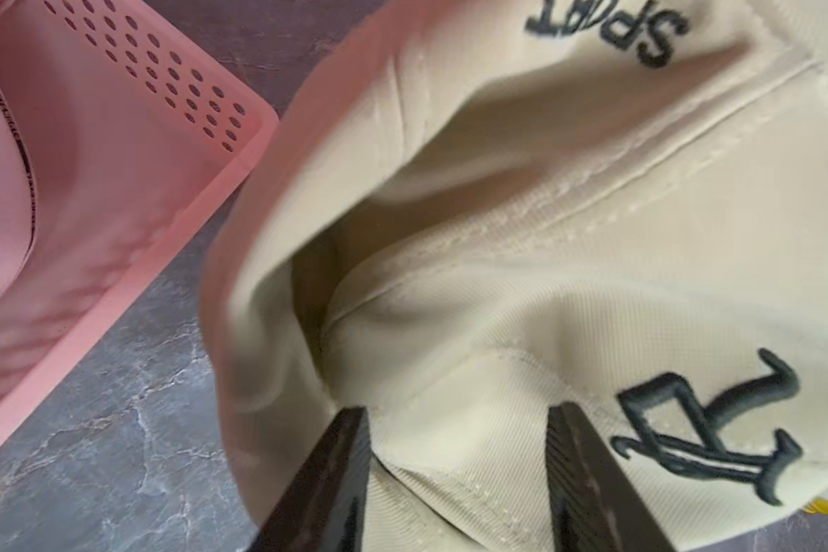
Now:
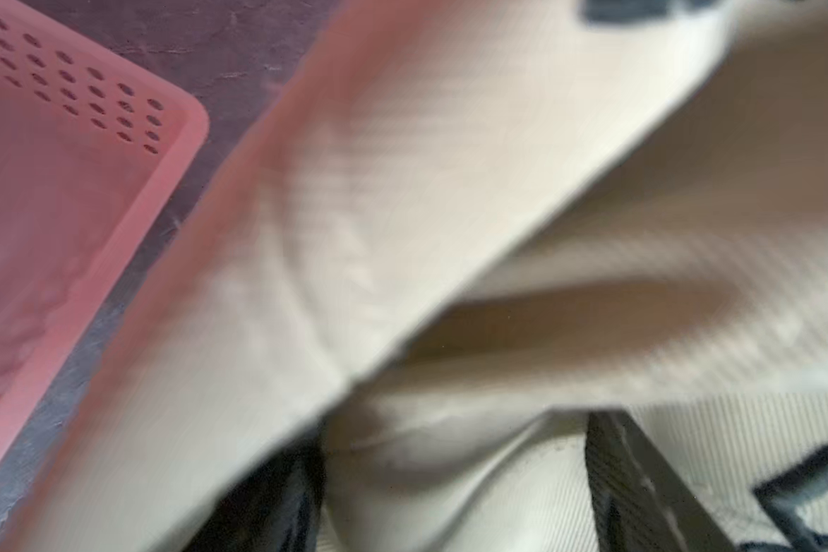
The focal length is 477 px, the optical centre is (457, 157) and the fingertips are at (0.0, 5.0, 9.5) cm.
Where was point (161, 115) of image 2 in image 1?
[242, 119]
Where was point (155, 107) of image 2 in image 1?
[238, 111]
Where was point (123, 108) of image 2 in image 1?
[213, 107]
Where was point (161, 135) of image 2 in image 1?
[238, 136]
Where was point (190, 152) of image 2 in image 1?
[259, 153]
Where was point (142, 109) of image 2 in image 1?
[227, 111]
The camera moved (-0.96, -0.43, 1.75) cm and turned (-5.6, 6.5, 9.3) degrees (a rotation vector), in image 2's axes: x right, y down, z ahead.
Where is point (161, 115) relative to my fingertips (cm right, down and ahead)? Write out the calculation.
Same point in image 1: (242, 119)
Lens distortion: small
Corrected for the turn = (242, 119) rotated by (5.6, -6.5, -9.3) degrees = (163, 111)
Shift in y = 111 - 115 = -4 px, too small to triangulate
Depth ≈ 25.3 cm
Right of the camera = (x - centre x) * depth / focal length = (161 - 457) * 25.3 / 477 = -15.7 cm
Down from the camera = (y - centre y) * depth / focal length = (115 - 157) * 25.3 / 477 = -2.2 cm
From the fingertips = (right, down, depth) - fingertips = (-15.7, -2.2, 25.3) - (0.0, 5.0, 9.5) = (-15.7, -7.2, 15.8) cm
Between the fingers? no
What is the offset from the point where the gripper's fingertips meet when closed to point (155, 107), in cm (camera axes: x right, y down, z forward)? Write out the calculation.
Same point in image 1: (238, 111)
Lens distortion: small
Corrected for the turn = (238, 111) rotated by (5.6, -6.5, -9.3) degrees = (157, 103)
Shift in y = 103 - 107 = -4 px, too small to triangulate
Depth ≈ 24.8 cm
Right of the camera ≈ -15.7 cm
Down from the camera ≈ -2.4 cm
From the fingertips = (right, down, depth) - fingertips = (-15.7, -2.4, 24.8) - (0.0, 5.0, 9.5) = (-15.7, -7.4, 15.3) cm
Between the fingers? no
